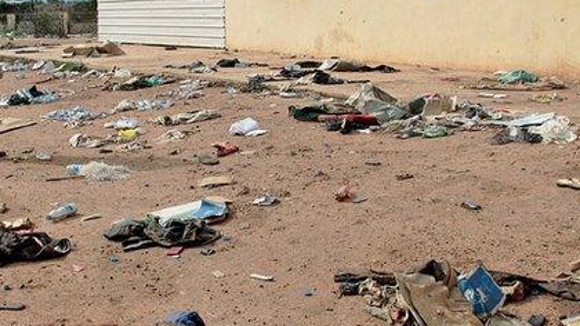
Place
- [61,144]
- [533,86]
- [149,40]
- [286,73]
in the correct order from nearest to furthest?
[61,144]
[533,86]
[286,73]
[149,40]

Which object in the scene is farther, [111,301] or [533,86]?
[533,86]

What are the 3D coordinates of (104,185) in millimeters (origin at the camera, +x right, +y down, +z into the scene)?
(-1454, 178, 6224)

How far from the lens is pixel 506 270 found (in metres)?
4.03

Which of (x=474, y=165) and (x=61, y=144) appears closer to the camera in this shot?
(x=474, y=165)

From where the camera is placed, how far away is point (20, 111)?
34.2 feet

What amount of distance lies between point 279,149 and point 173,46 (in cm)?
1286

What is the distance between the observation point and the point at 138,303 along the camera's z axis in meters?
4.00

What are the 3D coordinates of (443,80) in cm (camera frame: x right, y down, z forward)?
(209, -112, 1059)

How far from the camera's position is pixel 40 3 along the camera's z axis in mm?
35212

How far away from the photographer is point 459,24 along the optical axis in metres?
11.9

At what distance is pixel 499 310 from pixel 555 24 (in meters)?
7.82

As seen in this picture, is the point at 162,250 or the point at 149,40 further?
the point at 149,40

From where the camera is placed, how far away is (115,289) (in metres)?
4.19

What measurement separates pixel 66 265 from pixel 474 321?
7.82 feet

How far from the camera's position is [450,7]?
471 inches

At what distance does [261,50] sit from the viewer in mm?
16357

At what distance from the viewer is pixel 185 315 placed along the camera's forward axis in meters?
3.46

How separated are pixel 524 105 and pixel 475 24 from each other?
3.87 meters

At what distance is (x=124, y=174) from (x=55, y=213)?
111cm

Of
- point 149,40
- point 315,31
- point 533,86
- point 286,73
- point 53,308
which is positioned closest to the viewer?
point 53,308

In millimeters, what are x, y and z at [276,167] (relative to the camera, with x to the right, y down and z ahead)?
(-105, 39, 6359)

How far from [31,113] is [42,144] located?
2.24 m
